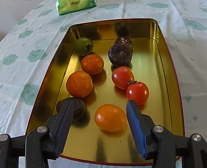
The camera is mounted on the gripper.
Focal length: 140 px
The green tomato at (84, 45) has a depth from the camera of 24.1 cm.
The camera sees the green tissue pack at (77, 0) at a depth of 37.6 cm.
Point (18, 146) sits 6.6 cm from the camera.
From the lens, point (205, 75) is about 19.0 cm away.
Taking depth into account, point (102, 98) and point (205, 75) are 18.3 cm apart.
The camera is separated from the gold tin tray at (165, 55) by 19.3 cm.
From the lens, point (136, 90) is about 17.3 cm away.
Comparing point (157, 56) with point (117, 77), the object at greater depth is point (157, 56).
